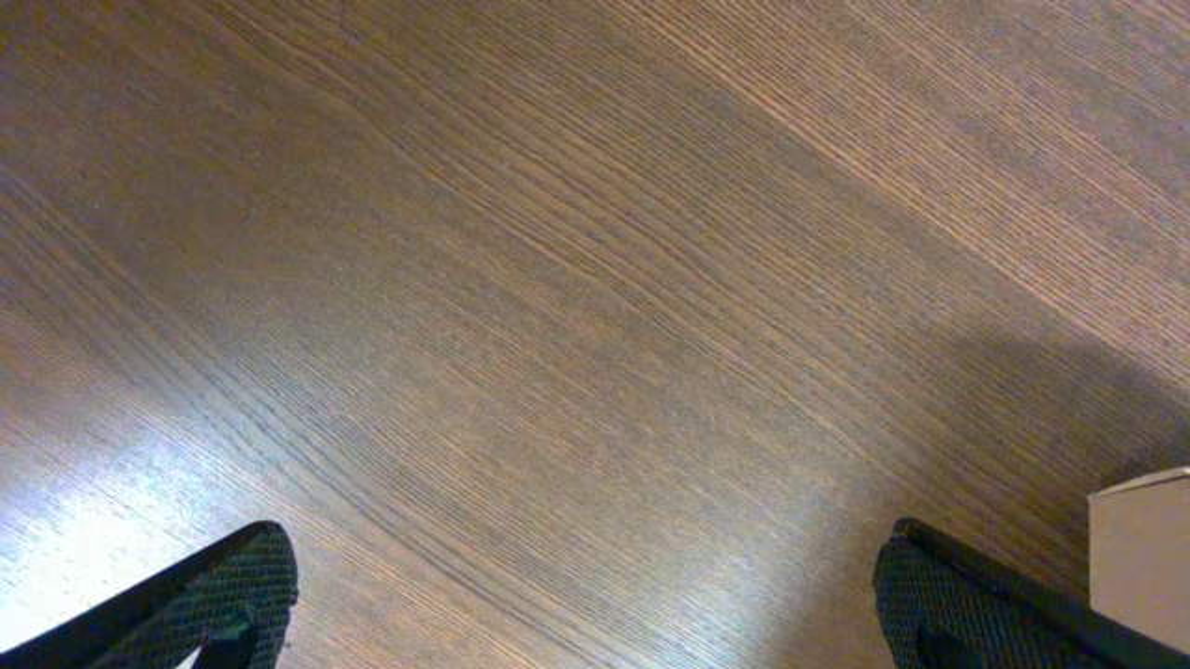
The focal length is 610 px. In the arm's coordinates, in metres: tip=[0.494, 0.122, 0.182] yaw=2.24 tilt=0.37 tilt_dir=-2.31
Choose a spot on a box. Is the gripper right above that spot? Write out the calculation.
Box: at (1142, 508)
Where the gripper would land: (620, 369)
Error right in the image ≈ 0.213 m
Error up in the image ≈ -0.048 m
Image right, in the arm's axes = (cos(yaw), sin(yaw)) = (cos(2.24), sin(2.24)) = (-0.620, 0.784)
Image up, in the arm's axes = (-sin(yaw), cos(yaw)) = (-0.784, -0.620)
Move = error right × image right + error up × image up = 0.213 × (-0.620, 0.784) + (-0.048) × (-0.784, -0.620) = (-0.094, 0.197) m
Target = tip + move = (0.494, 0.122) + (-0.094, 0.197) = (0.400, 0.319) m
Length of the move = √((-0.094)² + 0.197²) = 0.218 m
Lined up (within 0.02 m)? 0.218 ≥ 0.02, so no
